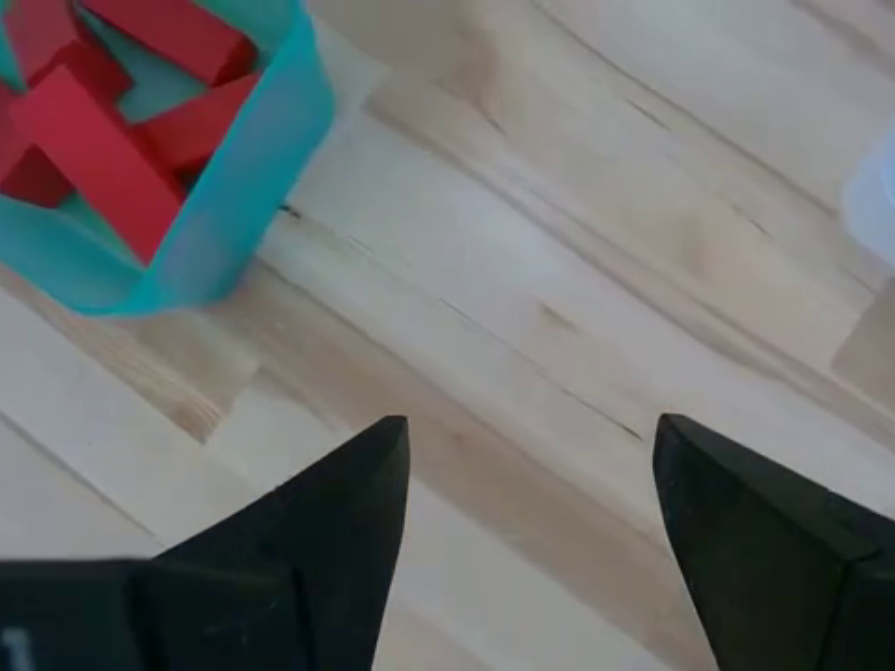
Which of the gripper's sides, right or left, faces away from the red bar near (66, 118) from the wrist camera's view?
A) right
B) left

A) right

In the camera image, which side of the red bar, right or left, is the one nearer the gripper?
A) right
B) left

A) right

